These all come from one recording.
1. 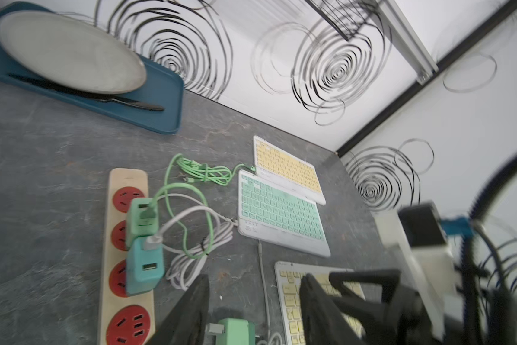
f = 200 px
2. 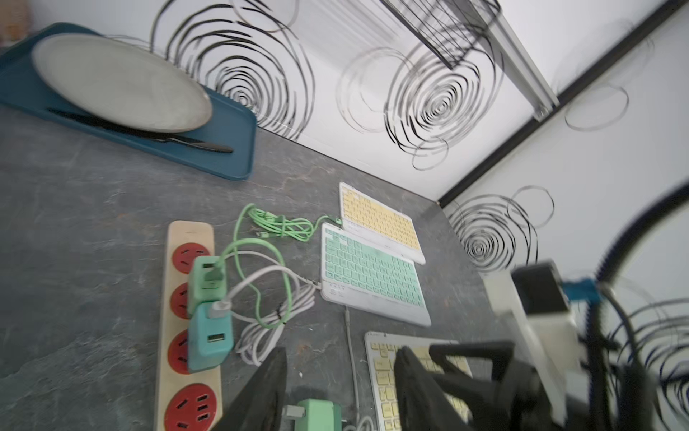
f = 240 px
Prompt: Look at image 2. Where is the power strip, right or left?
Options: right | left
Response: left

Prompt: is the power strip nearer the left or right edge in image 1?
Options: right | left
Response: left

